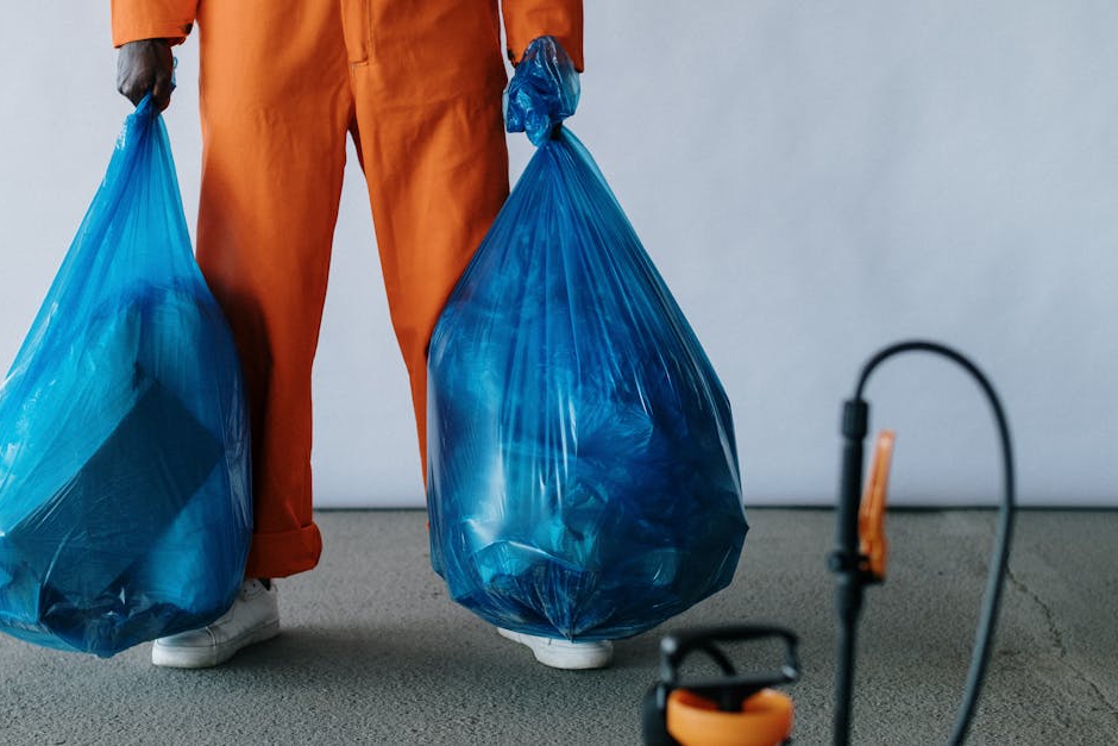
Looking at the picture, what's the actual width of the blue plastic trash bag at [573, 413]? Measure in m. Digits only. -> 0.4
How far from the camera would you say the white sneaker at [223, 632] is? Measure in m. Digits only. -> 2.8
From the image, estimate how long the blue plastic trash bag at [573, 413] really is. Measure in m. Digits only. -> 0.8
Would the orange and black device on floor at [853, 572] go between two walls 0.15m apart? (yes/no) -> no
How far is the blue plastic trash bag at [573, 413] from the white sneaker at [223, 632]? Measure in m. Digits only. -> 0.7
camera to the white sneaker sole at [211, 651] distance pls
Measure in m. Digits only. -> 2.8
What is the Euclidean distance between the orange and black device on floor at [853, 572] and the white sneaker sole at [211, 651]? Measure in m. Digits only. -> 1.2
